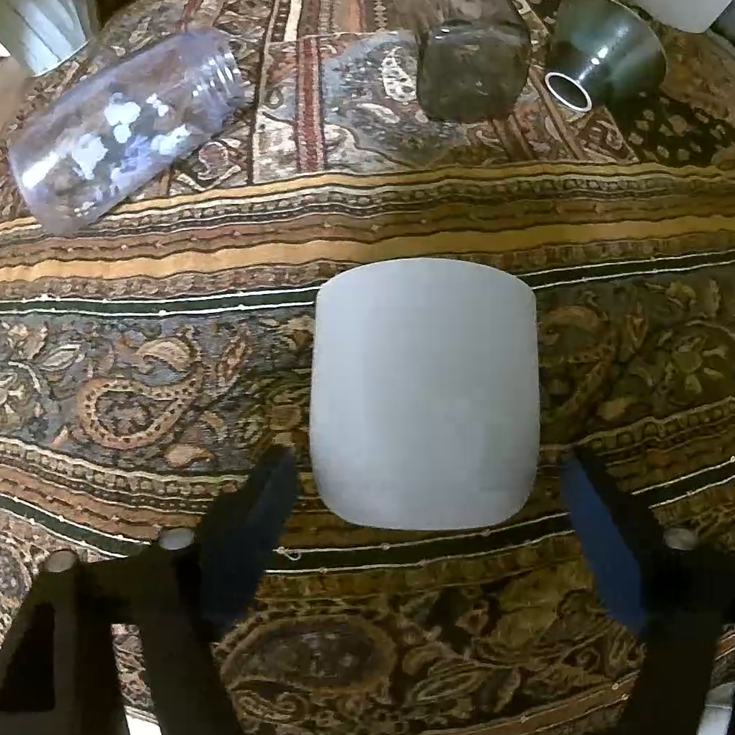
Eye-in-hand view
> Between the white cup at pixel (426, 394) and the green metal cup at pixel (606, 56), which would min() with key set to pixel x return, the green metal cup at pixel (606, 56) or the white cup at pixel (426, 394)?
the white cup
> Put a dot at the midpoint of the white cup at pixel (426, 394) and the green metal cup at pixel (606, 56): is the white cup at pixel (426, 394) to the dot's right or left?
left
